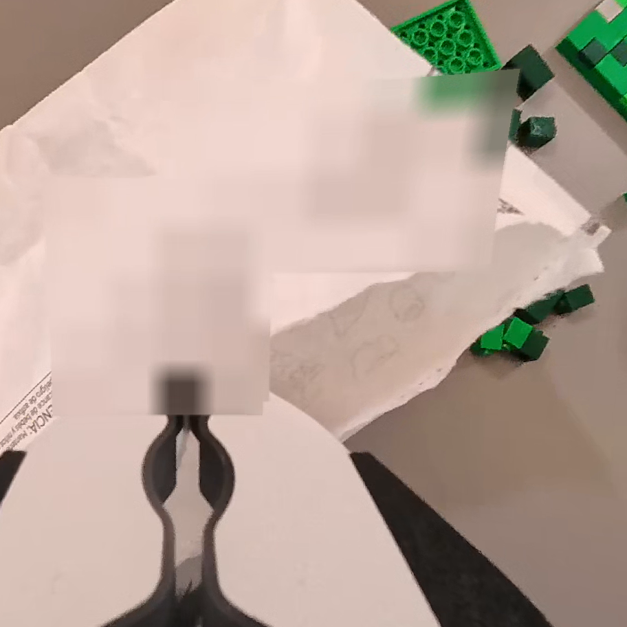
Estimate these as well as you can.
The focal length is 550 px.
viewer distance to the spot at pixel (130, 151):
17.7cm.
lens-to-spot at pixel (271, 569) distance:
7.1cm.
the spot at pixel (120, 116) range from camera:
18.1cm.
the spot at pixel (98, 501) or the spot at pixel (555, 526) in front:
The spot at pixel (98, 501).
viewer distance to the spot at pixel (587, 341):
25.1cm.
